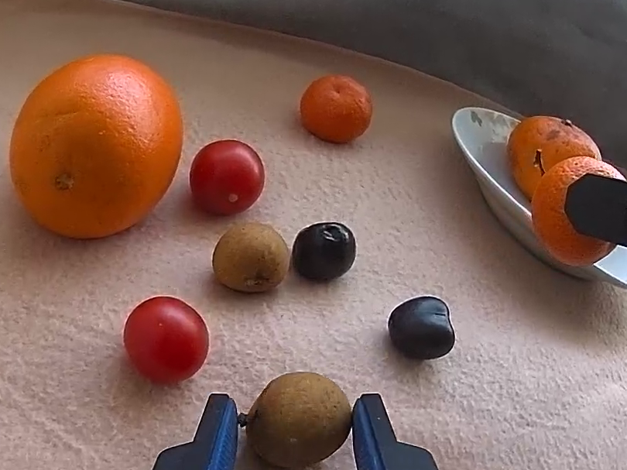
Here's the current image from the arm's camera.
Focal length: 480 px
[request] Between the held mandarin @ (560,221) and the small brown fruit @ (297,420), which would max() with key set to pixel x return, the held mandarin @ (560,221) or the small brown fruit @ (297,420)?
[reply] the held mandarin
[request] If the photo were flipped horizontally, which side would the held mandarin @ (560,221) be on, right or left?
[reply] left
